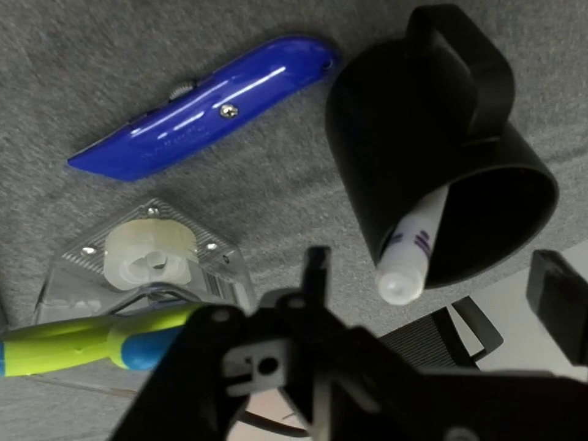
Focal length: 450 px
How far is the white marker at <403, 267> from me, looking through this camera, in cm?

15 cm

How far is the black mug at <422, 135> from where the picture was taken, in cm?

19 cm

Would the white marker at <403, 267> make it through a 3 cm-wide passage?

yes

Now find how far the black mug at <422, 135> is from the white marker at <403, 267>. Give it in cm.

6 cm

